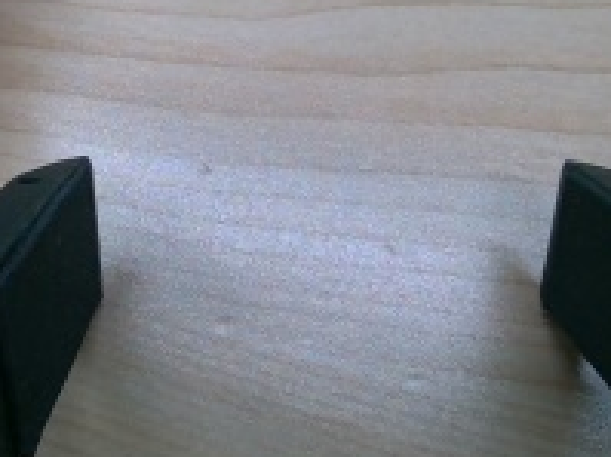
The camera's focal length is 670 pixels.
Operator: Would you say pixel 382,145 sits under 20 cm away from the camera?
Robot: Yes
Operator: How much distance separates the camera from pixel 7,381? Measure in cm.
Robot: Relative to the camera, pixel 7,381 sits at a depth of 6.3 cm.
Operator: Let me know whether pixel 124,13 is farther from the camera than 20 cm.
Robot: No
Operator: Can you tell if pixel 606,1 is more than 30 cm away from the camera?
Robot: No
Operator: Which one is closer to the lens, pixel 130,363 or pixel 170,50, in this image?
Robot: Of the two, pixel 130,363 and pixel 170,50, the one nearest the camera is pixel 130,363.
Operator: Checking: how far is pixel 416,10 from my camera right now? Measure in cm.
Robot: The z-distance from the camera to pixel 416,10 is 12.8 cm.
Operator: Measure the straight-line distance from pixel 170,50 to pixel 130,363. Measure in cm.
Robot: distance from pixel 170,50 to pixel 130,363 is roughly 5.8 cm
